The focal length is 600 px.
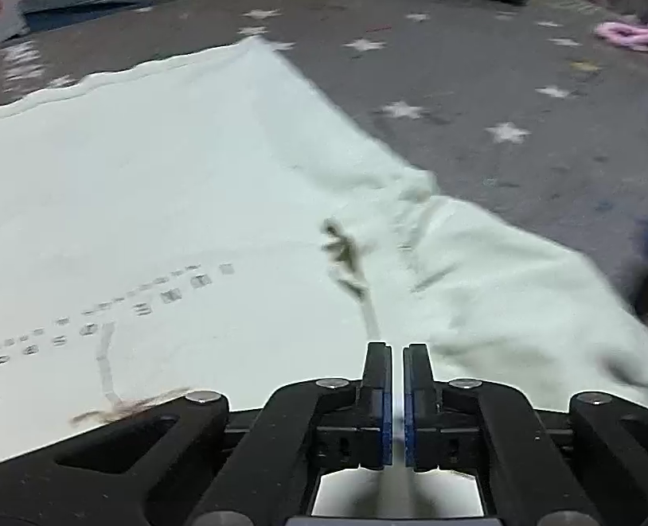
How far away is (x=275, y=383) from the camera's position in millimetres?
207

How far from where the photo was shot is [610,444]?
0.08 meters

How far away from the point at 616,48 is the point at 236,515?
0.57 meters

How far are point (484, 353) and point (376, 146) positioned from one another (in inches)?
6.42

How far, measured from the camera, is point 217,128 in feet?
1.14

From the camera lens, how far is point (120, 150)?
1.075ft

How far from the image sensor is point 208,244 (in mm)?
265

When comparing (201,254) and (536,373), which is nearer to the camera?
(536,373)

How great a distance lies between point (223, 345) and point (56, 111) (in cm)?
25.4

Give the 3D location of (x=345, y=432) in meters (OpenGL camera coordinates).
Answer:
(0.003, -0.030, -0.102)

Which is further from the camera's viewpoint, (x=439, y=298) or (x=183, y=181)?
(x=183, y=181)

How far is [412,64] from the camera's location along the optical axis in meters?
0.43

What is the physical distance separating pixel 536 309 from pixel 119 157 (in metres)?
0.24

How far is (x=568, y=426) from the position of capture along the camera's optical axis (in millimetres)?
92

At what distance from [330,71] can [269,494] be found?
1.270ft

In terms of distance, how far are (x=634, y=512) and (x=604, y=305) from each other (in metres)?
0.15

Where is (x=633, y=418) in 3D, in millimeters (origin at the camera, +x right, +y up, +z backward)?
(49, -26, -85)

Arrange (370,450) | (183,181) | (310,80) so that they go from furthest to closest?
1. (310,80)
2. (183,181)
3. (370,450)

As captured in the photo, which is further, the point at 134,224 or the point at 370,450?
the point at 134,224

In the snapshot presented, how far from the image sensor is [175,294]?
0.792 ft

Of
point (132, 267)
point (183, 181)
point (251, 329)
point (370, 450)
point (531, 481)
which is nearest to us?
point (531, 481)

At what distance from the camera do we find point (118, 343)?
0.22 metres

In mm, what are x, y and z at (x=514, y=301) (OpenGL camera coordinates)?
(65, -14, -197)
